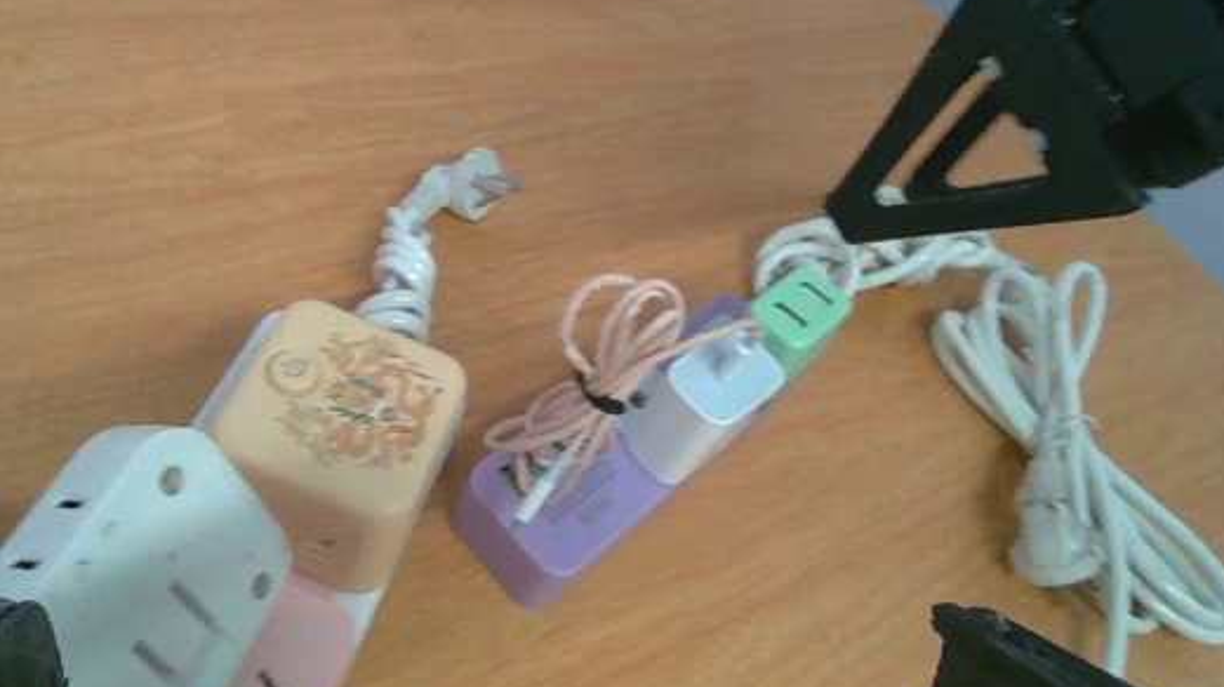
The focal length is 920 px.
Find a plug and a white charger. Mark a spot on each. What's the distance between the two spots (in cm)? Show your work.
Plug: pixel (803, 309), depth: about 32.9 cm
White charger: pixel (719, 384), depth: about 30.2 cm
Difference in the image plane: about 4.5 cm
Depth difference = 32.9 - 30.2 = 2.7 cm
Distance = sqrt(difference in the image plane^2 + depth difference^2) = sqrt(4.5^2 + 2.7^2) = 5.2 cm
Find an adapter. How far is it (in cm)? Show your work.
Pixel: (337, 427)
Edge pixels: (230, 396), (430, 491)
Size in pixels = sqrt((430 - 230)^2 + (491 - 396)^2) = 221 px
True size: about 5.7 cm
Depth = focal length * true size / size in pixels = 920 * 5.7 / 221 = 23.7 cm
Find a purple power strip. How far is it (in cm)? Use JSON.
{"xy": [537, 556], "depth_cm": 29.8}
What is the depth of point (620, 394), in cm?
27.0
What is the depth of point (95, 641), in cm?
15.6
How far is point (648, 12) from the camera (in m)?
0.57
